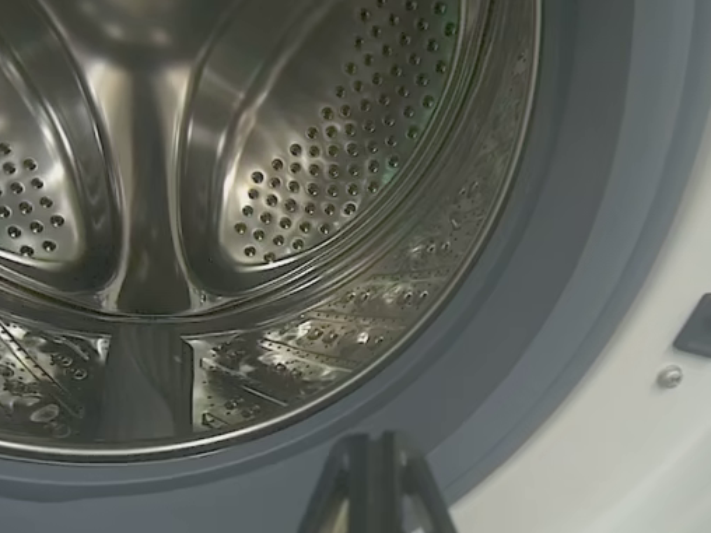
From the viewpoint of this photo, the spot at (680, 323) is 22.0 cm away.
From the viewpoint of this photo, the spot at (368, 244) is 57.3 cm away.
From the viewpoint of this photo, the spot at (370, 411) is 27.4 cm away.
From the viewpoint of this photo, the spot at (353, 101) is 54.3 cm away.
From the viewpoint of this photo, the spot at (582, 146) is 20.1 cm away.
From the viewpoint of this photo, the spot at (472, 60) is 54.3 cm away.
